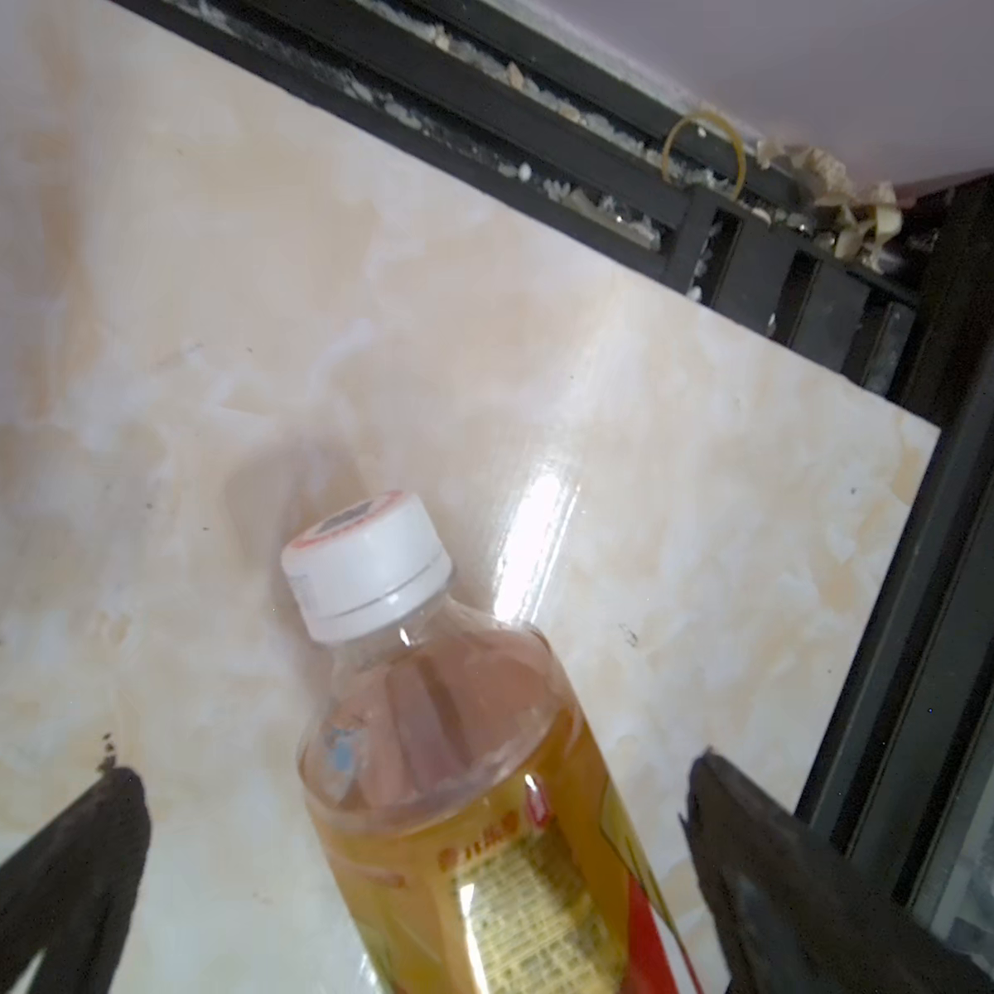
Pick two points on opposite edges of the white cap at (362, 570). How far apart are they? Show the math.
Physical size ≈ 2.9 cm
Opposite edges: (296, 602), (437, 535)
Apparent size = √((437 − 296)² + (602 − 535)²) = 156 px
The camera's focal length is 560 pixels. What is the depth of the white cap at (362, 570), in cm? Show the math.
Depth = focal length × physical size / apparent size = 560 × 2.9 / 156 = 10.4 cm
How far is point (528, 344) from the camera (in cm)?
14.3
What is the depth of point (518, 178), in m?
0.16
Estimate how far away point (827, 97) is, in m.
0.17
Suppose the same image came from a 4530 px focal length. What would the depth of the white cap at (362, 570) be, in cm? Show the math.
Depth = focal length × physical size / apparent size = 4530 × 2.9 / 156 = 84.2 cm
